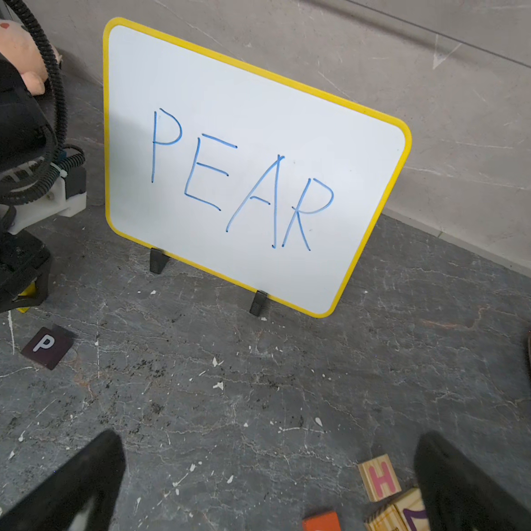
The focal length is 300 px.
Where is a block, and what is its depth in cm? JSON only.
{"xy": [376, 470], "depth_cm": 29.4}
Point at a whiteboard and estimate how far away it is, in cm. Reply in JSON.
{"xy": [253, 168], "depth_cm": 30.5}
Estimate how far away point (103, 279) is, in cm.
36.6
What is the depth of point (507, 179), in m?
0.443
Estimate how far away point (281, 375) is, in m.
0.341
